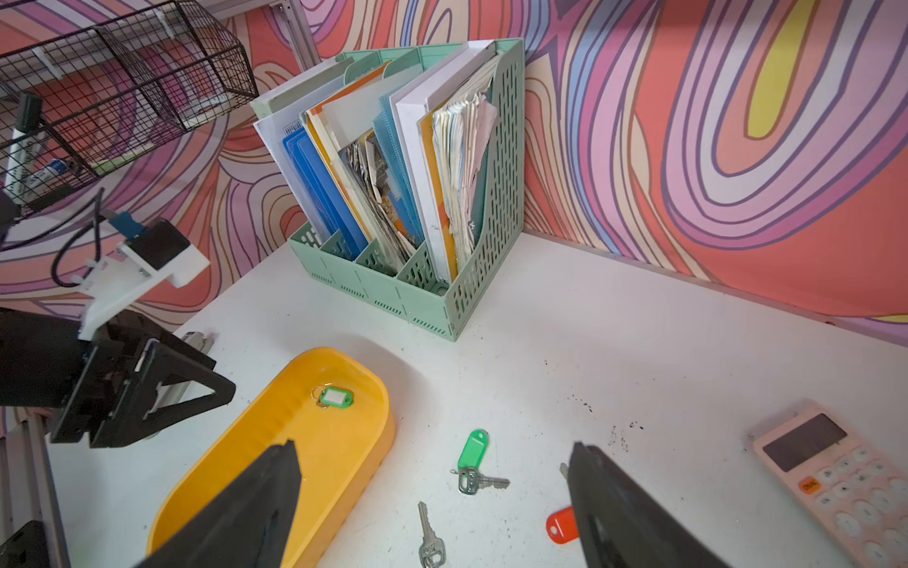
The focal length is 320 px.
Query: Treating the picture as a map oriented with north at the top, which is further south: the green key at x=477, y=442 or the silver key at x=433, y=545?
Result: the silver key
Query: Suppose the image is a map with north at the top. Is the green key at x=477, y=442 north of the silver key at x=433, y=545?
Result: yes
